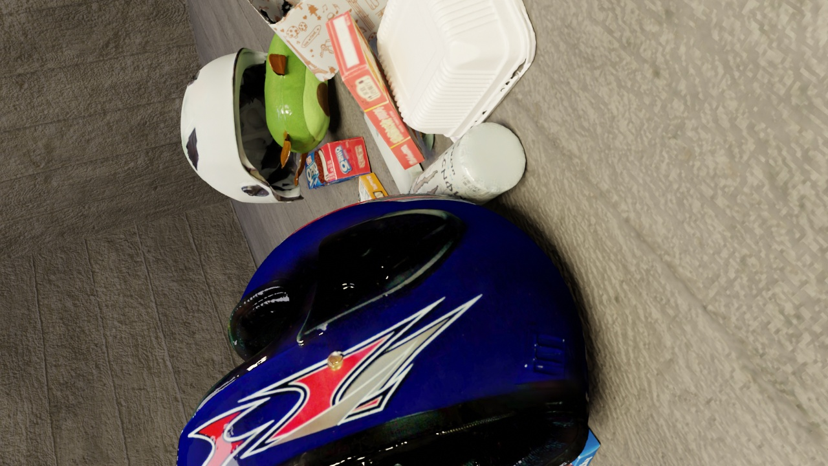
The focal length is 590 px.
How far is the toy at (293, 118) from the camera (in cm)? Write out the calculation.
Edge pixels: (285, 43), (295, 185)
Real size ≈ 20.4 cm
Apparent size = √((295 - 285)² + (185 - 43)²) = 142 px
Distance from the camera = focal length × real size / apparent size = 590 × 20.4 / 142 = 84.8 cm
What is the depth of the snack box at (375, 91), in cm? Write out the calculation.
Edge pixels: (333, 17), (408, 169)
Real size ≈ 16.1 cm
Apparent size = √((408 - 333)² + (169 - 17)²) = 169 px
Distance from the camera = focal length × real size / apparent size = 590 × 16.1 / 169 = 56.2 cm
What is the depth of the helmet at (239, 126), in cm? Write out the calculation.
Edge pixels: (218, 57), (262, 203)
Real size ≈ 23.2 cm
Apparent size = √((262 - 218)² + (203 - 57)²) = 152 px
Distance from the camera = focal length × real size / apparent size = 590 × 23.2 / 152 = 90.1 cm
